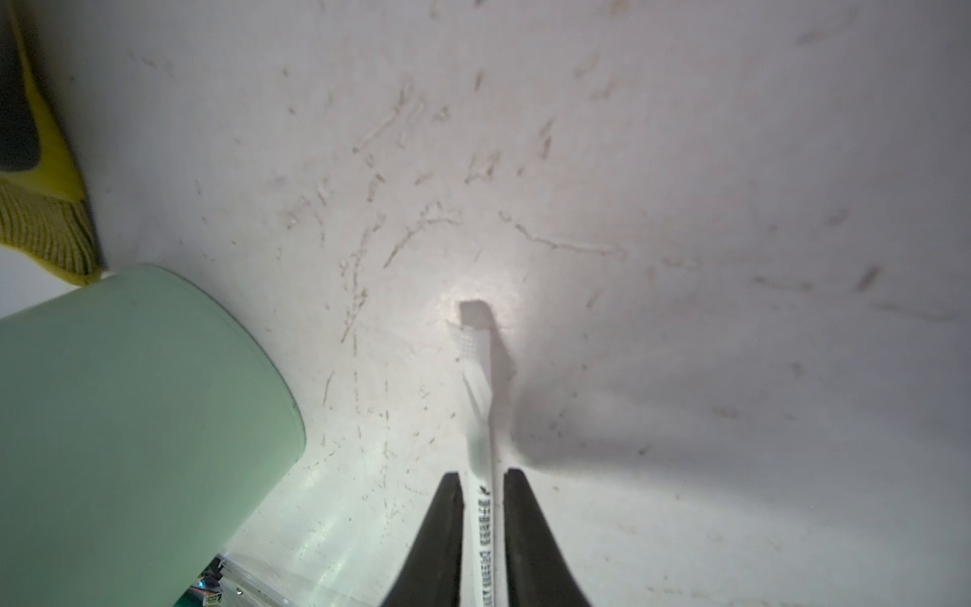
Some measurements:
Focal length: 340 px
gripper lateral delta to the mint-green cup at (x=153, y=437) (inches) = left: 4
